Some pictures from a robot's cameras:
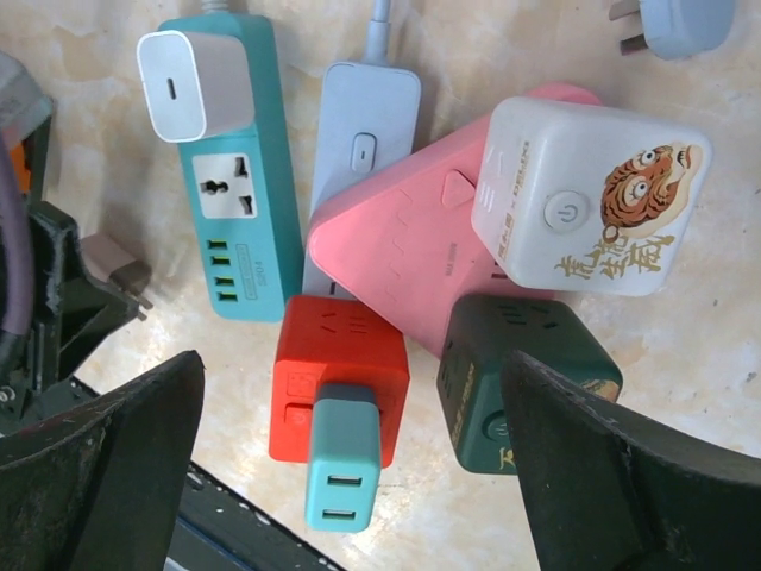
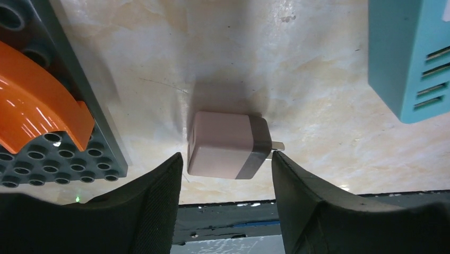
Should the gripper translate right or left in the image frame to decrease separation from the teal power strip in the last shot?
right
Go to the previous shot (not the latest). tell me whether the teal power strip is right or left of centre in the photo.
left
